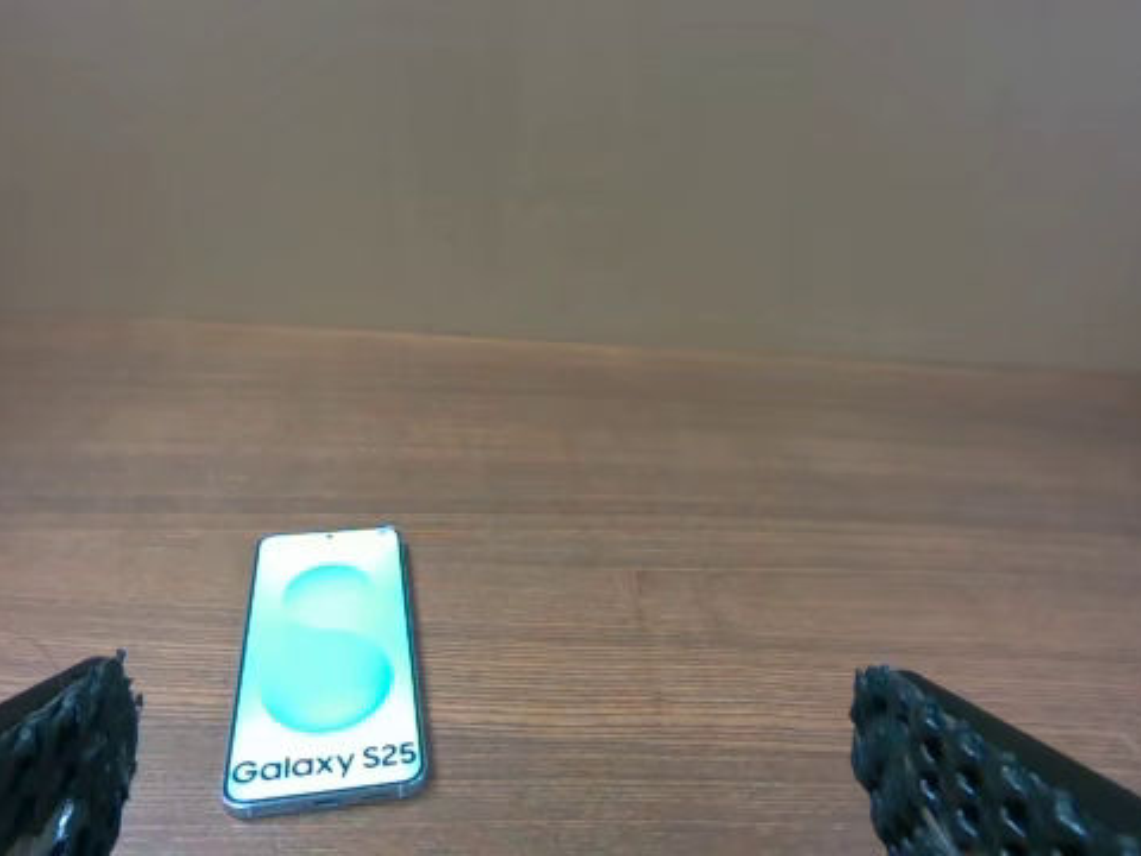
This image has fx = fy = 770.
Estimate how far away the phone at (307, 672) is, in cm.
29.7
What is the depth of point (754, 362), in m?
0.62
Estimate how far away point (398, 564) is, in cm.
36.3
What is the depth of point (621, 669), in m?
0.33
